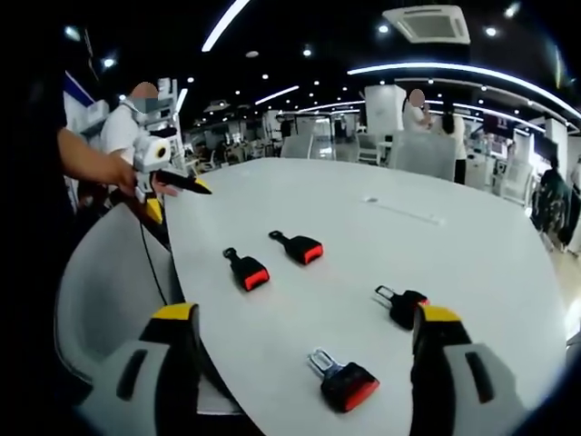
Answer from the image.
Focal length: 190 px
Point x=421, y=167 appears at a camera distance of 955 mm.
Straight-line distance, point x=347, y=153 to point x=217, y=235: 5386 mm.
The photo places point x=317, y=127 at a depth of 5766 mm.
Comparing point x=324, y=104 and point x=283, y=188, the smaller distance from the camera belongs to point x=283, y=188.
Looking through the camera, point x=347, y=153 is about 5191 mm away.
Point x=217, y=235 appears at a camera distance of 496 mm.
